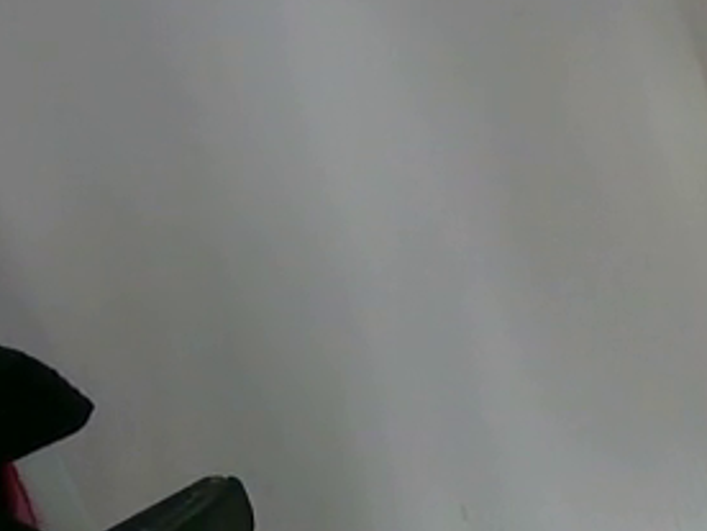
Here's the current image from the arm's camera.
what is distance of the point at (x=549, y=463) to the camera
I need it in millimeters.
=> 444 millimeters.
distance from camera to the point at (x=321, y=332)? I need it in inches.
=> 18.3 inches.
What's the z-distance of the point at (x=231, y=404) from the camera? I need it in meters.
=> 0.455 meters.
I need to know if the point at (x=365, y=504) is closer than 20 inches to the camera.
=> Yes.
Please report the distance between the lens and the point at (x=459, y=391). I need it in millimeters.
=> 455 millimeters.
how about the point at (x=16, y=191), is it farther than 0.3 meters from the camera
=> Yes.
